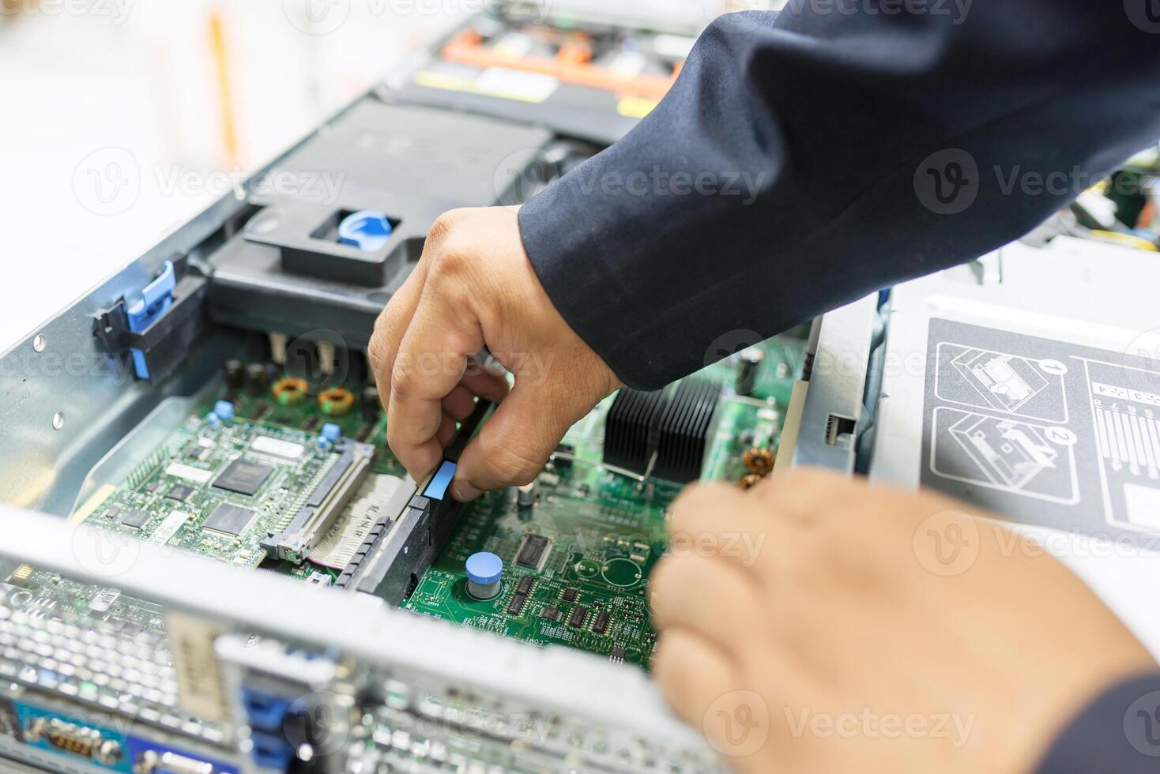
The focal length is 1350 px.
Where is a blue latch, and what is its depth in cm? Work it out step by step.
Location: (151, 309)
Edge pixels: (137, 376), (167, 261)
Size in the image = sqrt((167 - 137)^2 + (376 - 261)^2) = 119 px
True size: about 4.5 cm
Distance = focal length * true size / size in the image = 1350 * 4.5 / 119 = 51.1 cm
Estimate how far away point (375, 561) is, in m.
0.439
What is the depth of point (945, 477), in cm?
42.1
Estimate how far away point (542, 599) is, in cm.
46.9
